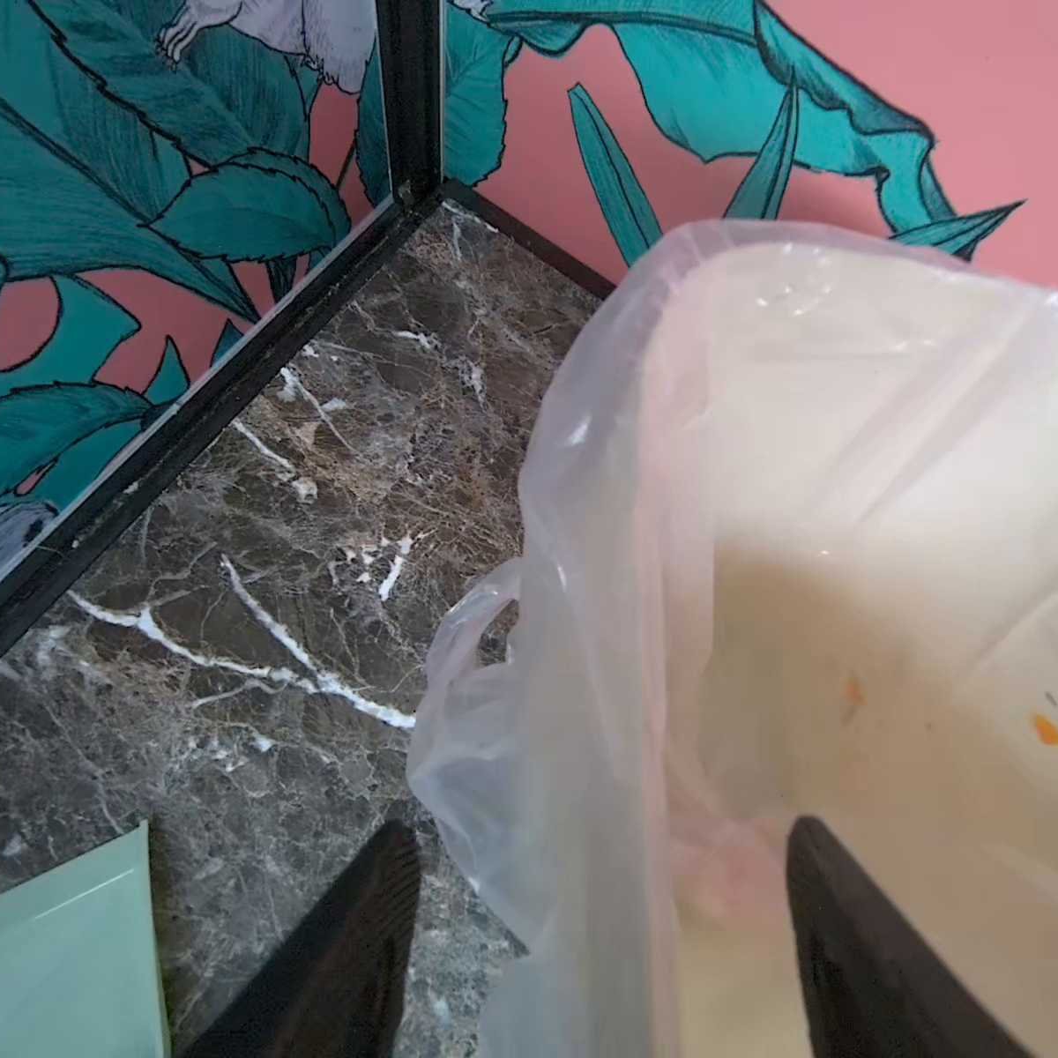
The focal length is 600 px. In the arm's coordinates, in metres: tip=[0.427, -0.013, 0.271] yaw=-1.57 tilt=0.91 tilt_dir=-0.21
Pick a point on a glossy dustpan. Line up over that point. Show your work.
Glossy dustpan: at (34, 975)
Where the gripper would land: (591, 855)
Gap right in the picture ≈ -0.181 m
Gap up in the picture ≈ -0.059 m
Picture right, in the arm's axes = (cos(yaw), sin(yaw)) = (cos(-1.57), sin(-1.57)) = (0.001, -1.000)
Picture up, in the arm's axes = (-sin(yaw), cos(yaw)) = (1.000, 0.001)
Move = gap right × picture right + gap up × picture up = -0.181 × (0.001, -1.000) + (-0.059) × (1.000, 0.001) = (-0.059, 0.181) m
Target = tip + move = (0.427, -0.013) + (-0.059, 0.181) = (0.368, 0.168) m
Length of the move = √((-0.059)² + 0.181²) = 0.190 m
Already lined up (within 0.02 m)? 0.190 ≥ 0.02, so no
